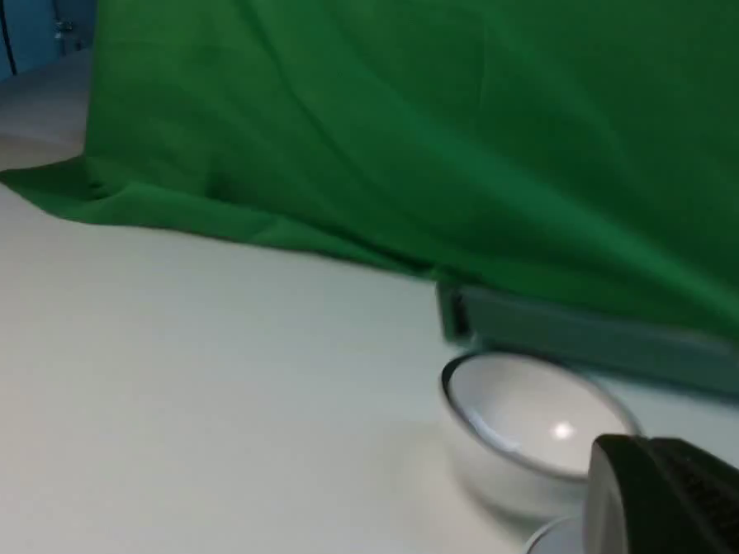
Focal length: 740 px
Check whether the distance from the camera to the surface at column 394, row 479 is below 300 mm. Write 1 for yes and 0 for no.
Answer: 0
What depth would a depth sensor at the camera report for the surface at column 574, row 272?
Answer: The z-distance from the camera to the surface at column 574, row 272 is 660 mm.
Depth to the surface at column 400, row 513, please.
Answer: In camera coordinates, the surface at column 400, row 513 has a depth of 413 mm.
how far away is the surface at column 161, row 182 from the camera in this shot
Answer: Measured from the camera, the surface at column 161, row 182 is 667 mm away.
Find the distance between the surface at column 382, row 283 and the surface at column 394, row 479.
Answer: The vector from the surface at column 382, row 283 to the surface at column 394, row 479 has a length of 246 mm.
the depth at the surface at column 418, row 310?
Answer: Measured from the camera, the surface at column 418, row 310 is 624 mm away.
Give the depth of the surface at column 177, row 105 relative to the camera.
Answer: The depth of the surface at column 177, row 105 is 647 mm.
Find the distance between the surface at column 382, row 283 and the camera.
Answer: From the lens, the surface at column 382, row 283 is about 656 mm away.
